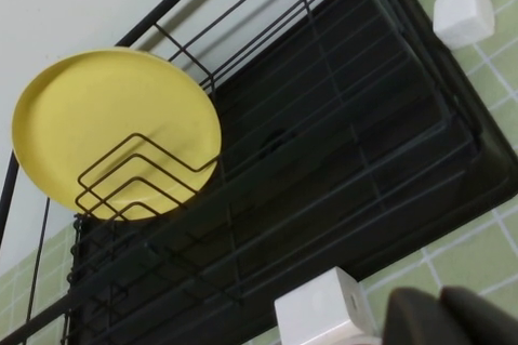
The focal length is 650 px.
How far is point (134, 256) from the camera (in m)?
0.455
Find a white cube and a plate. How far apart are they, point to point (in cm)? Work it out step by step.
White cube: at (464, 13), depth ≈ 48.9 cm
Plate: at (79, 114), depth ≈ 59.9 cm
Difference across the image ≈ 30.7 cm
Depth difference = 59.9 − 48.9 = 11.0 cm
Total distance = √(difference across the image² + depth difference²) = √(30.7² + 11.0²) = 32.6 cm
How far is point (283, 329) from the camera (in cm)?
44.2
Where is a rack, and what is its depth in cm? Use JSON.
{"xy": [362, 146], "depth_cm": 49.2}
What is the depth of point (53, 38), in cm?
68.4
